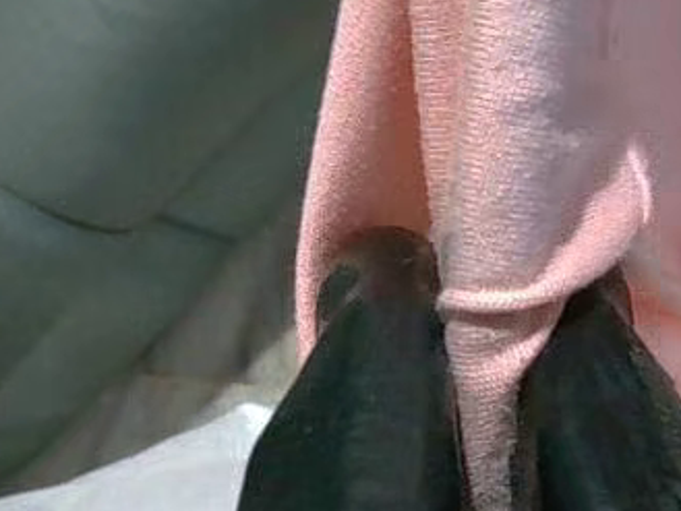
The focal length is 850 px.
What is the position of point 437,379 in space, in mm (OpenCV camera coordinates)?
(8, 9, 64)

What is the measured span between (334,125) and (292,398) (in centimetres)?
3.1

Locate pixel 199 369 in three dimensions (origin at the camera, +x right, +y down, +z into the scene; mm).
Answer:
(-160, 131, 989)

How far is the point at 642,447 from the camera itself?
59mm

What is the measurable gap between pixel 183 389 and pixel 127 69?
0.487 meters

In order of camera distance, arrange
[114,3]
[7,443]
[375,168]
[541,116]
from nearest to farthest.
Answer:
[541,116]
[375,168]
[114,3]
[7,443]

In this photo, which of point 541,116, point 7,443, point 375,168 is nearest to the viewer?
point 541,116

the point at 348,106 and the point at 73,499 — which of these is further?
the point at 73,499

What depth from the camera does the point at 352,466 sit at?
2.33 inches

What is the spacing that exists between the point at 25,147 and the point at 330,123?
0.595m

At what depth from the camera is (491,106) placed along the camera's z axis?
2.51 inches

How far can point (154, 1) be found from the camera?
1.908 feet

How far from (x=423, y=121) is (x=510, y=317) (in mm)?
19

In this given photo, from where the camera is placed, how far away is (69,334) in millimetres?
825

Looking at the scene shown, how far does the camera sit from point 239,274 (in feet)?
3.220

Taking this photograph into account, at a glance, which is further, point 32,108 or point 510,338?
point 32,108

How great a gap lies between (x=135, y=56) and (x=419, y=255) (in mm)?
562

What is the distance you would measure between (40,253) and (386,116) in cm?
65.3

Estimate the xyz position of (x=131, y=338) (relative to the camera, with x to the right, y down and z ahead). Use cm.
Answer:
(-21.8, 8.7, 90.5)

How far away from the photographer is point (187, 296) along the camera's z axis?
91.7 centimetres

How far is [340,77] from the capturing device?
8.3cm

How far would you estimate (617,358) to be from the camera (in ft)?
0.206
